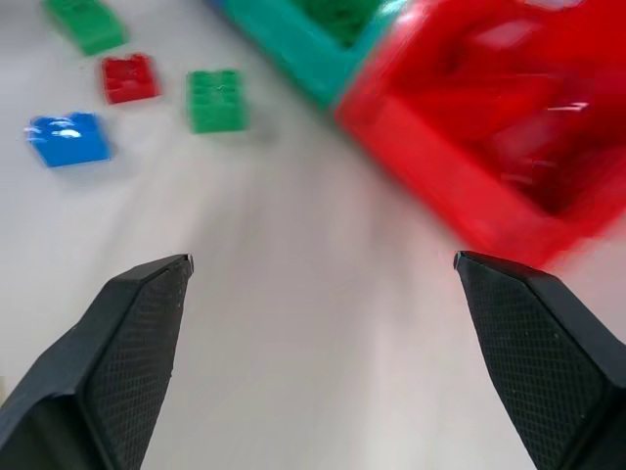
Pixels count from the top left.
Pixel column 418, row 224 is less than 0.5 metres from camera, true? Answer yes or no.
Yes
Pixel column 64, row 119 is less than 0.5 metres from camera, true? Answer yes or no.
Yes
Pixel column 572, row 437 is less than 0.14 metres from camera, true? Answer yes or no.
Yes
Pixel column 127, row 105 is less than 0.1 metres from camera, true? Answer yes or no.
No
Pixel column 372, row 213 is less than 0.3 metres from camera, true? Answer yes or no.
Yes
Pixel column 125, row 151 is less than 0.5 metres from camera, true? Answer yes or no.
Yes
